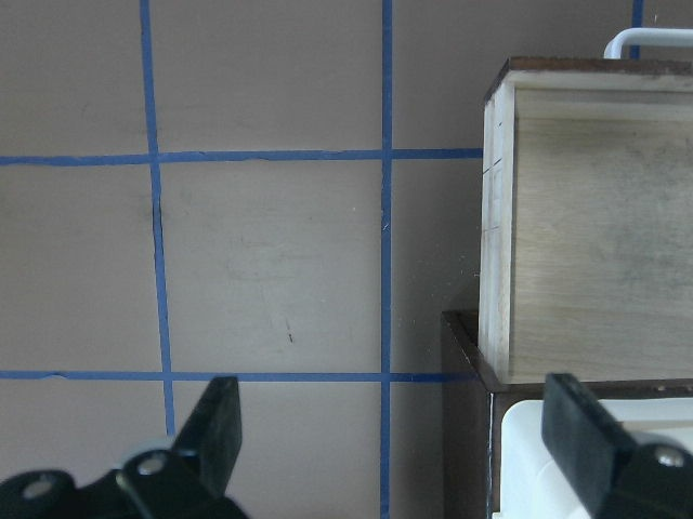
From the fingertips, how would one move along the gripper's axes to arrive at the handle seen at [631, 37]?
=> right: 0.183 meters, then up: 0.153 meters, then forward: 0.246 meters
